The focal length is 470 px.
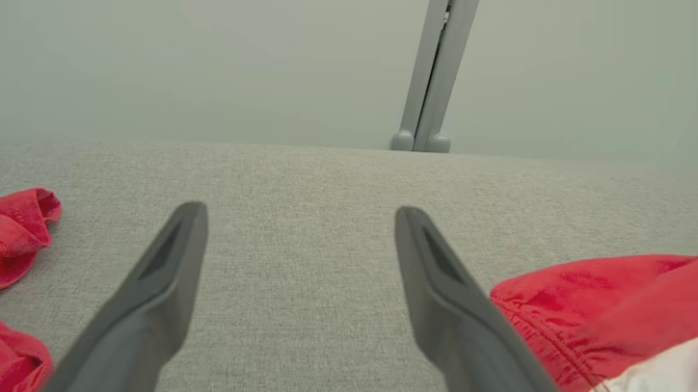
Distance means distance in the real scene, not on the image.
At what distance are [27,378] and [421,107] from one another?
2.405ft

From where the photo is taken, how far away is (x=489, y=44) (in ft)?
2.551

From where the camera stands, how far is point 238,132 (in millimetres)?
776

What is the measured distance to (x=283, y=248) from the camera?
29.8 cm

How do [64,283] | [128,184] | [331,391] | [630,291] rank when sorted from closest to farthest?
1. [331,391]
2. [64,283]
3. [630,291]
4. [128,184]

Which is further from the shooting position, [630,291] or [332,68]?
[332,68]

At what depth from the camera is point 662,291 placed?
0.219 m

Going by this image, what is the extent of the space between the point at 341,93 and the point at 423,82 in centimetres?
13.7

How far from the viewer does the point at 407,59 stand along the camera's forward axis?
768 millimetres

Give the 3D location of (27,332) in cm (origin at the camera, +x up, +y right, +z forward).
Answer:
(-6.8, -15.8, 21.2)

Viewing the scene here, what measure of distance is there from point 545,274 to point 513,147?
0.660 metres

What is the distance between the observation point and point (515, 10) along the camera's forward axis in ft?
2.481

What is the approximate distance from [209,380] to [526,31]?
74.4 cm

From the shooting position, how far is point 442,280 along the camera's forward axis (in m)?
0.086

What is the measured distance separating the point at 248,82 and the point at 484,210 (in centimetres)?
48.1

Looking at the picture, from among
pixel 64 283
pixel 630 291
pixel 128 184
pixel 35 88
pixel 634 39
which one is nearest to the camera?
pixel 64 283

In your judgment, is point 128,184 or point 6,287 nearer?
point 6,287

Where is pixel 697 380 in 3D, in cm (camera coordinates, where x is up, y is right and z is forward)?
(-7.0, 13.1, 19.1)

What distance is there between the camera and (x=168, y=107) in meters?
0.728

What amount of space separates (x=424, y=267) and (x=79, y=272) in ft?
0.766

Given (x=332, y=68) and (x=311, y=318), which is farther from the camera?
(x=332, y=68)

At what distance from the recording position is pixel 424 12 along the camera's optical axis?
2.406 ft

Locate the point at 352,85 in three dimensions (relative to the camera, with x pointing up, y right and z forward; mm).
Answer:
(181, 4, 772)
